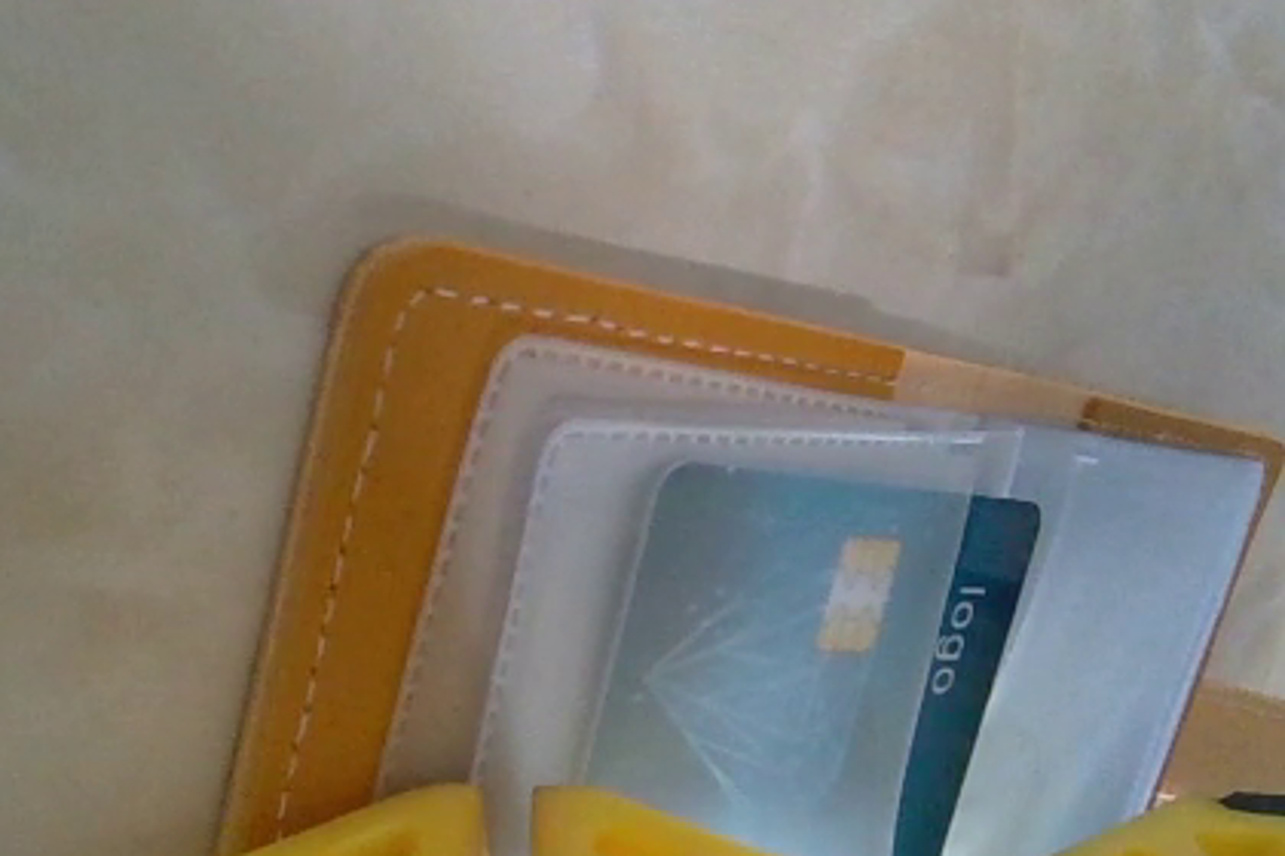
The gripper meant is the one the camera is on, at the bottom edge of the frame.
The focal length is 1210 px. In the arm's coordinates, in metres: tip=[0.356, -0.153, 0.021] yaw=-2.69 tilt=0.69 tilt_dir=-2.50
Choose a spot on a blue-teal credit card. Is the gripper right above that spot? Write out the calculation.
Blue-teal credit card: pixel (790, 655)
Going straight down, the gripper lands at: (447, 796)
Error right in the image ≈ 0.033 m
Error up in the image ≈ 0.005 m
Image right, in the arm's axes = (cos(yaw), sin(yaw)) = (cos(-2.69), sin(-2.69)) = (-0.900, -0.436)
Image up, in the arm's axes = (-sin(yaw), cos(yaw)) = (0.436, -0.900)
Move = error right × image right + error up × image up = 0.033 × (-0.900, -0.436) + 0.005 × (0.436, -0.900) = (-0.028, -0.019) m
Goal = tip + move = (0.356, -0.153) + (-0.028, -0.019) = (0.328, -0.172) m
Distance to move = √((-0.028)² + (-0.019)²) = 0.034 m
Lined up (within 0.02 m)? 0.034 ≥ 0.02, so no
